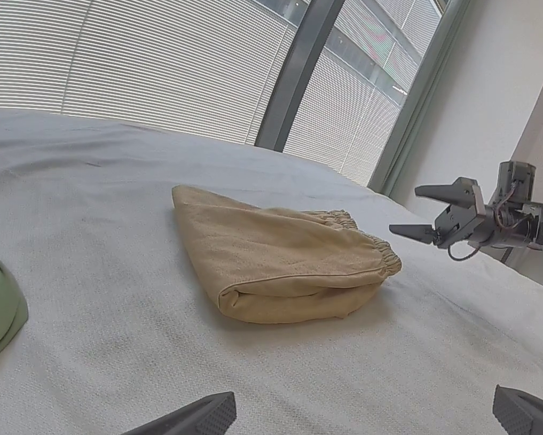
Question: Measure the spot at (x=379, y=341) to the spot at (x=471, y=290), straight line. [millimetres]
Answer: 338 mm

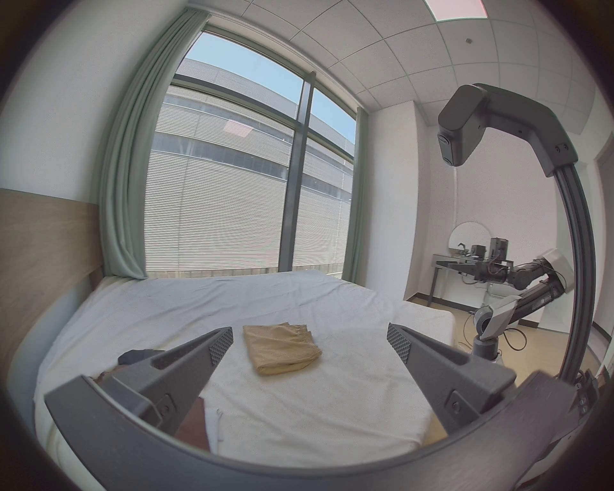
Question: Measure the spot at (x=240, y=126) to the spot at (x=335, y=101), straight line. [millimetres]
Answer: 1675 mm

